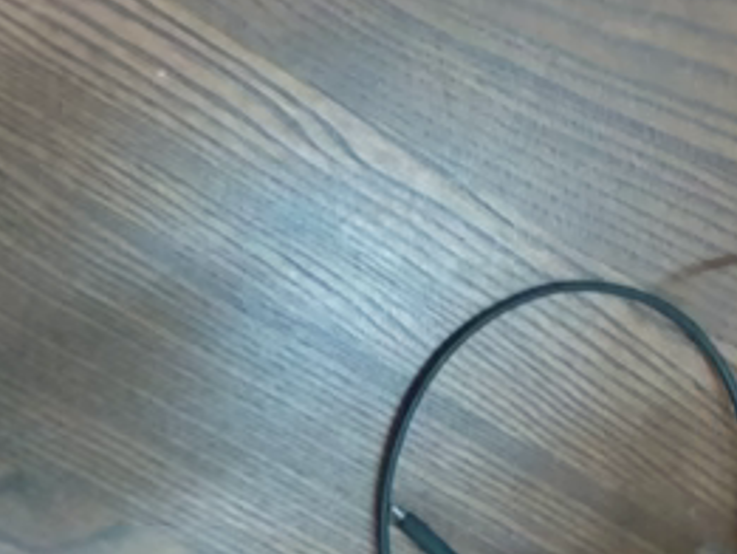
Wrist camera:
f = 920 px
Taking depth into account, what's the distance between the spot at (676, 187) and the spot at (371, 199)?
about 12.1 centimeters
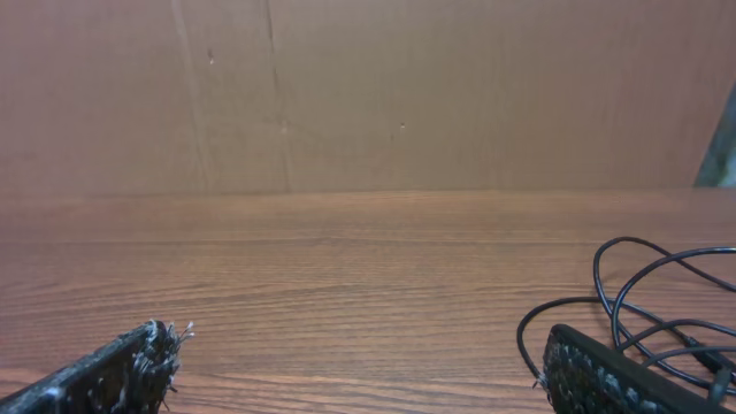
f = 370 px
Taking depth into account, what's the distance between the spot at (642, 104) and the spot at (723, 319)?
about 33.7 centimeters
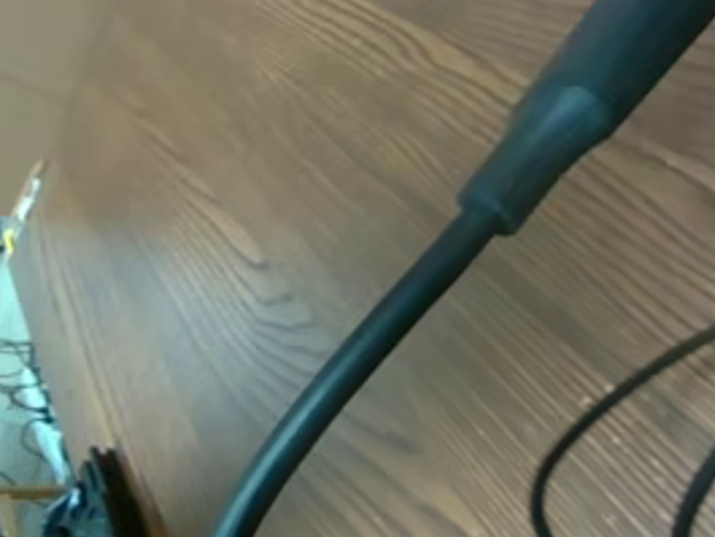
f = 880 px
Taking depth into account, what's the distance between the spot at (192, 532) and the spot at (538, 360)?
about 26.8 centimeters
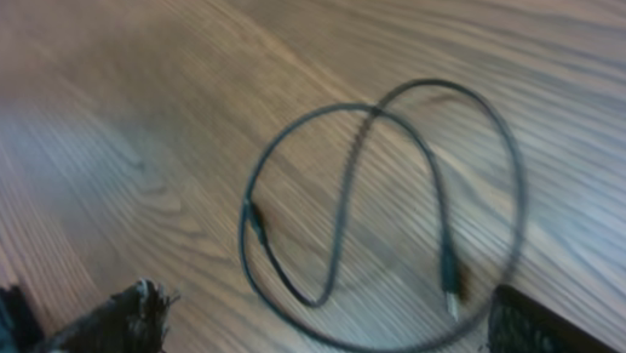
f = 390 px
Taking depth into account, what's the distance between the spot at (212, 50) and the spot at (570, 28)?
about 27.4 centimeters
